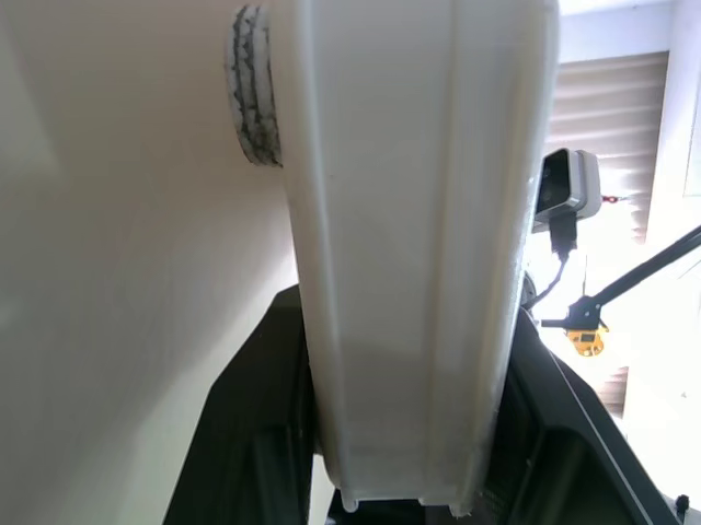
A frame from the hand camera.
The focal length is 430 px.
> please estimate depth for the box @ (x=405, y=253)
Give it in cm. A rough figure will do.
6 centimeters.
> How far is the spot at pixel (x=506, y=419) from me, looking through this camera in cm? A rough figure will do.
6 centimeters.
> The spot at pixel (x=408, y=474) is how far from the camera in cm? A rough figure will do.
7 centimeters.
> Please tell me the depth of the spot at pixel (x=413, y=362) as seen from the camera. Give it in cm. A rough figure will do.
6 centimeters.
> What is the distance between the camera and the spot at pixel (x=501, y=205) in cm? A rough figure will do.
6 centimeters.
